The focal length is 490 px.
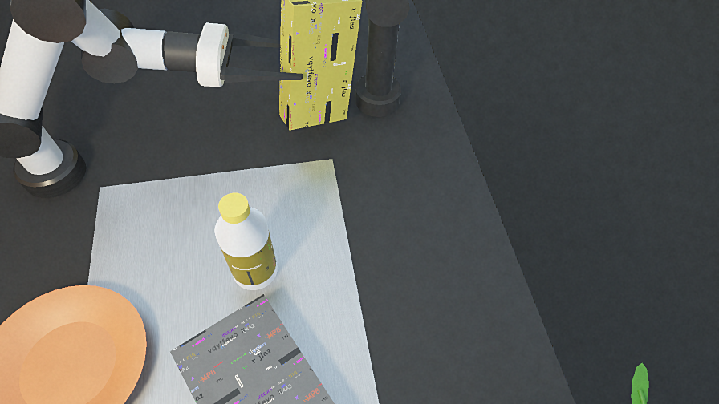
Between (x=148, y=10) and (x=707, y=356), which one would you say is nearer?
(x=148, y=10)

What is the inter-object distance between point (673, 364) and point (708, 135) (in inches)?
34.48

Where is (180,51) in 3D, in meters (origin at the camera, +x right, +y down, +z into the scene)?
(-0.226, -0.190, 0.623)

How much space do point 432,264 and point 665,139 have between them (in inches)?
56.44

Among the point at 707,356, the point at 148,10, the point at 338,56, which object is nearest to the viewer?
the point at 338,56

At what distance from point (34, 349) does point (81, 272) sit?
0.10m

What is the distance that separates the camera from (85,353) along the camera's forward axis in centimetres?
56.6

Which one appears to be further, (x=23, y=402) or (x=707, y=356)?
(x=707, y=356)

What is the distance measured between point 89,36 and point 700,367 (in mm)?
1500

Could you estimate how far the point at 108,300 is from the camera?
587 millimetres

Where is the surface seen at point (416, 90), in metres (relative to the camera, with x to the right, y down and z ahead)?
(0.094, -0.185, 0.821)

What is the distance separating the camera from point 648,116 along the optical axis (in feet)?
5.70

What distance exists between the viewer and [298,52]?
623 mm

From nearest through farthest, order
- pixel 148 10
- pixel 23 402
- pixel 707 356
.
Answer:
pixel 23 402 → pixel 148 10 → pixel 707 356

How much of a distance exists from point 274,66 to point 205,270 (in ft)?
1.27

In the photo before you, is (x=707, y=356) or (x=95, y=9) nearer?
(x=95, y=9)

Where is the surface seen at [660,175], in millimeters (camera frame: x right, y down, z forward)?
(972, -84, 1593)

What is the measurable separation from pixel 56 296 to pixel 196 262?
0.16m

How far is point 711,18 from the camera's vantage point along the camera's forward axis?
2.06m

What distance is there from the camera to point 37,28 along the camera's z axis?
49.0 centimetres

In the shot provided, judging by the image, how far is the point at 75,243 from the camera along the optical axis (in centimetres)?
64.7

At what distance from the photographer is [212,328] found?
21.83 inches

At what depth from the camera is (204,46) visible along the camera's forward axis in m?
0.61
